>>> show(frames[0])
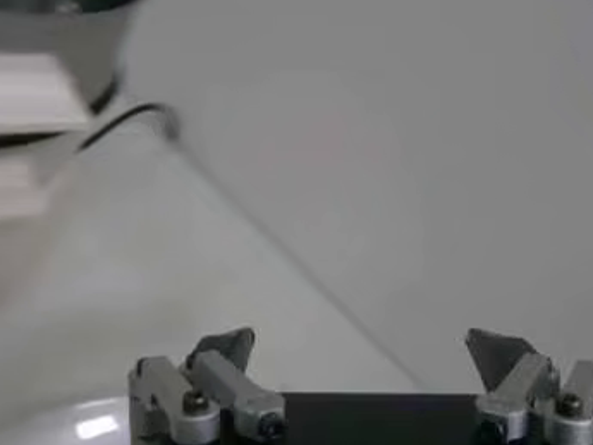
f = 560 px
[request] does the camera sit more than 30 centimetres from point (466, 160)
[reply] yes
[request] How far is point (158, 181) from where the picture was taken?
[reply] 52.9 centimetres
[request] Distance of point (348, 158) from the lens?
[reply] 52.5 centimetres
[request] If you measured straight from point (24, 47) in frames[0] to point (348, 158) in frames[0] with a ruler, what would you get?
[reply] 32.9 centimetres
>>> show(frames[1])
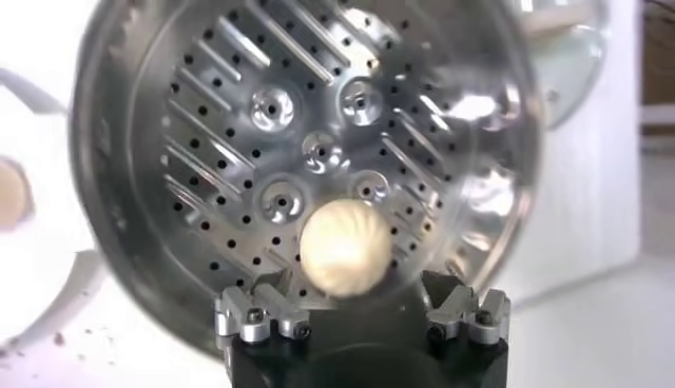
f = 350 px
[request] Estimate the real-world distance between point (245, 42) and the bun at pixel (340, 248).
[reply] 17.5 centimetres
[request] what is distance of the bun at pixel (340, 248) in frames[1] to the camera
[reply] 26.4 centimetres
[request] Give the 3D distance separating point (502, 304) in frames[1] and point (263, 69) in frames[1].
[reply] 23.0 centimetres
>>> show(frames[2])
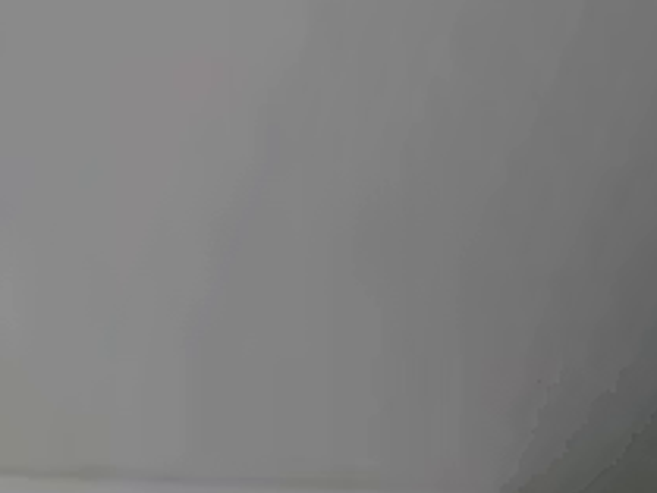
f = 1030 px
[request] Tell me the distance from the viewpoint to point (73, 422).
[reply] 63.1 centimetres
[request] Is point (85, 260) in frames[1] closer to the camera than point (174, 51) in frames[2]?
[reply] yes
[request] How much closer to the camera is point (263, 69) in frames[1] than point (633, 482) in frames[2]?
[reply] 46.6 centimetres
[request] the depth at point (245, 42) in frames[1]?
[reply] 26.5 centimetres
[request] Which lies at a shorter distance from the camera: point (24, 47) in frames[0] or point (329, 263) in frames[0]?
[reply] point (24, 47) in frames[0]
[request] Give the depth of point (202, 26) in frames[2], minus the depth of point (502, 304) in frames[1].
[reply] 46.7 centimetres
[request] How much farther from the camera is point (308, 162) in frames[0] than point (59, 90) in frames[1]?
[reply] 18.5 centimetres
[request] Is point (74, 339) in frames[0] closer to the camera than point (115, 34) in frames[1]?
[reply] no
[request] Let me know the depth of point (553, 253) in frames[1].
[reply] 57.0 centimetres
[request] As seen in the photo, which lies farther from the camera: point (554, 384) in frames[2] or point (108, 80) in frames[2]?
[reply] point (554, 384) in frames[2]
